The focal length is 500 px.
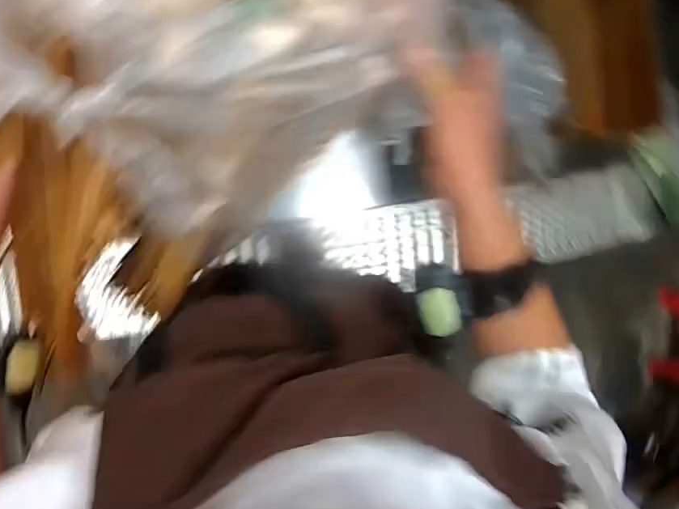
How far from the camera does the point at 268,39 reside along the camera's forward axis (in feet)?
1.056

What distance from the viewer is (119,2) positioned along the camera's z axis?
0.293 m

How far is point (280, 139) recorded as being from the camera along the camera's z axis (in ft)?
1.345

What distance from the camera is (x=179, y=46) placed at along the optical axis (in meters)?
0.313

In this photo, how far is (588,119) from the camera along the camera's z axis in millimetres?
1467

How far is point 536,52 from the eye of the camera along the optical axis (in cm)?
98.7

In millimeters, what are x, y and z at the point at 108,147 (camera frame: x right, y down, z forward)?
(-170, -80, 336)

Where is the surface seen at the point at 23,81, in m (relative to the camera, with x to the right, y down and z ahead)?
(-0.230, -0.128, 0.299)

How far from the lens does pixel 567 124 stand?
113.2 cm

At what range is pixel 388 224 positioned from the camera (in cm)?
135.9

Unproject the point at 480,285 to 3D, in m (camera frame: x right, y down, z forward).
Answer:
(0.112, 0.026, 0.383)

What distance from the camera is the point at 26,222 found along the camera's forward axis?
0.358m
